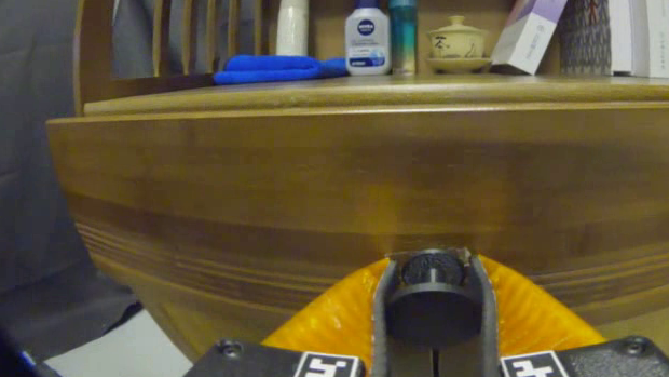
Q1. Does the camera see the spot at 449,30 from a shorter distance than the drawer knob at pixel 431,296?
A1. no

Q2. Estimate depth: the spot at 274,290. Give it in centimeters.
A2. Somewhere near 20.8 cm.

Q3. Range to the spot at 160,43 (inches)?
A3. Its depth is about 11.6 in.

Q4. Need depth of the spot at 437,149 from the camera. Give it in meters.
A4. Around 0.153 m.

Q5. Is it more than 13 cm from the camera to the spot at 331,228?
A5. yes

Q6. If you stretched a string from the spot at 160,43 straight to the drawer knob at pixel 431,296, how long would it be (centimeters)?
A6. That's roughly 34.6 cm.

